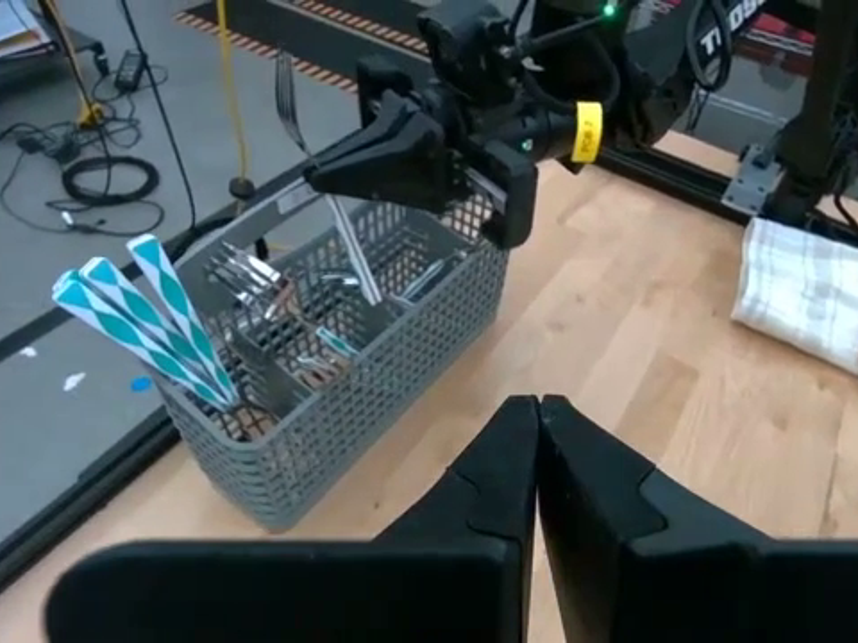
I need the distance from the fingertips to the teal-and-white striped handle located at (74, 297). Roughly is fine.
28 centimetres
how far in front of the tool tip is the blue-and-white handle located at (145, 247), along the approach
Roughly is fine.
20 centimetres
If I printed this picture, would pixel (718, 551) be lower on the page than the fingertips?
Yes
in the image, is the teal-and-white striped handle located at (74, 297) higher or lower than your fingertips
Higher
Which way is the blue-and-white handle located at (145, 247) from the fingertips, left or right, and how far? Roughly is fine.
Left 19 centimetres
